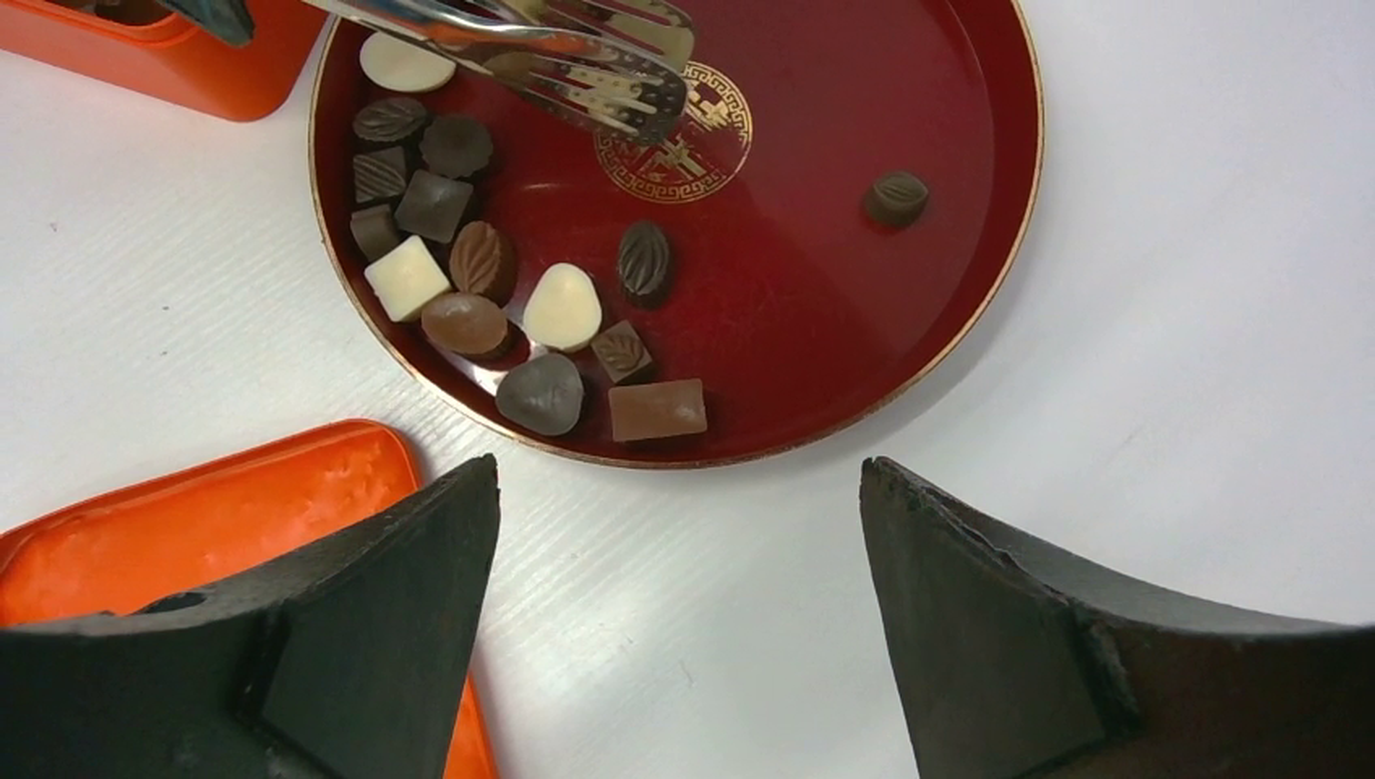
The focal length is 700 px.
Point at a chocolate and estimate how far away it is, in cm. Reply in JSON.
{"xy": [655, 409], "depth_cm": 26.8}
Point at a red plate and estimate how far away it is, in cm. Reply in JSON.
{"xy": [822, 304], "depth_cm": 29.0}
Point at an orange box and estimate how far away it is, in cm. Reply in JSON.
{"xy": [164, 57], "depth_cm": 27.9}
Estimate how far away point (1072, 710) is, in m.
0.07
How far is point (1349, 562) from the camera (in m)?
0.27
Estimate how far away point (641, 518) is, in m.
0.28
